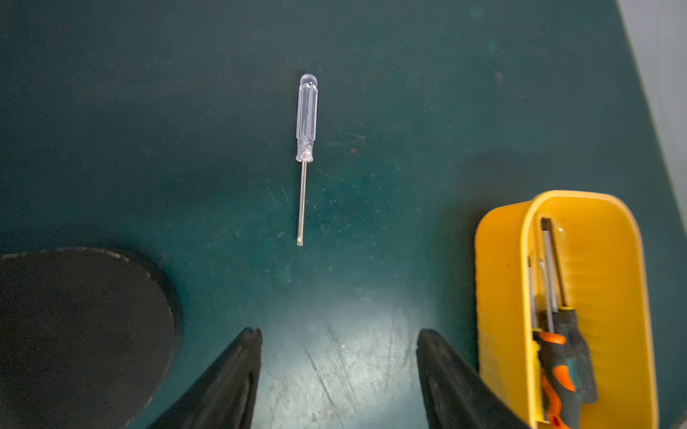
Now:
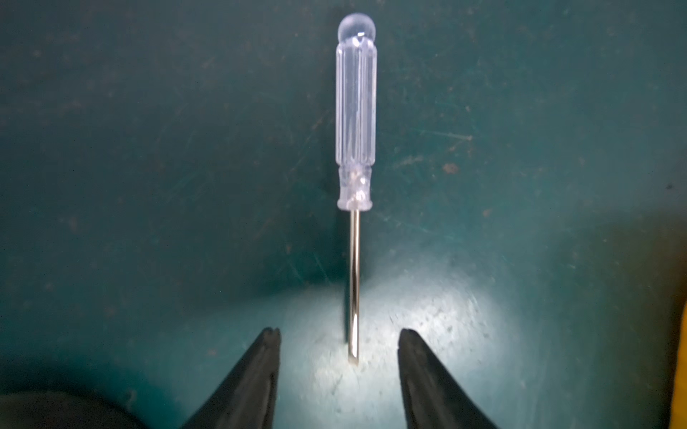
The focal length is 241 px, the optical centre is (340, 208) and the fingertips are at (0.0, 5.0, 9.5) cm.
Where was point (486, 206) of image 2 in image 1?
[372, 172]
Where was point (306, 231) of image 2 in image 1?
[277, 172]
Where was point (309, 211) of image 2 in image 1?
[280, 162]
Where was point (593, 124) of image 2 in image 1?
[423, 139]
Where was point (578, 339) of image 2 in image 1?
[424, 250]
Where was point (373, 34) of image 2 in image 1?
[316, 83]
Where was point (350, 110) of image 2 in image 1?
[304, 114]
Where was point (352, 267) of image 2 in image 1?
[301, 191]
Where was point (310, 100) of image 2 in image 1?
[284, 109]
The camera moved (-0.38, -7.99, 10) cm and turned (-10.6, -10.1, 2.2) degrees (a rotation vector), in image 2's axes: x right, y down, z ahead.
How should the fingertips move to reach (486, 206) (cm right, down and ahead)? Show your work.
Same point in image 1: (372, 172)
Lens distortion: small
Corrected for the turn = (372, 172) rotated by (10.6, 10.1, -2.2) degrees = (417, 120)
Disparity in y = 120 - 206 = -86 px
Pixels from centre = 120 - 208 = -88 px
Depth = (focal length · move down - pixels from centre · move ahead) / disparity = (241 · (-7.99) - (-88) · 10) / (-86) = (-1925.59 - (-880)) / (-86) = -1045.59 / (-86) = 12.2 cm
Right of the camera = (x - centre x) · depth / focal length = (486 - 340) · 12.2 / 241 = 7.4 cm
Down from the camera = (y - centre y) · depth / focal length = (206 - 208) · 12.2 / 241 = -0.1 cm
Offset = (right, down, depth) - fingertips = (7.4, -0.1, 12.2) - (0.0, 5.0, 9.5) = (7.4, -5.1, 2.7) cm
Would closing now pinch that exact spot? no
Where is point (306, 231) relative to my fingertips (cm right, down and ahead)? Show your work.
Same point in image 1: (277, 172)
Lens distortion: small
Corrected for the turn = (277, 172) rotated by (10.6, 10.1, -2.2) degrees = (317, 128)
Disparity in y = 128 - 231 = -103 px
Pixels from centre = 128 - 208 = -80 px
Depth = (focal length · move down - pixels from centre · move ahead) / disparity = (241 · (-7.99) - (-80) · 10) / (-103) = (-1925.59 - (-800)) / (-103) = -1125.59 / (-103) = 10.9 cm
Right of the camera = (x - centre x) · depth / focal length = (306 - 340) · 10.9 / 241 = -1.5 cm
Down from the camera = (y - centre y) · depth / focal length = (231 - 208) · 10.9 / 241 = 1.0 cm
Offset = (right, down, depth) - fingertips = (-1.5, 1.0, 10.9) - (0.0, 5.0, 9.5) = (-1.5, -4.0, 1.4) cm
Would closing now pinch that exact spot? no
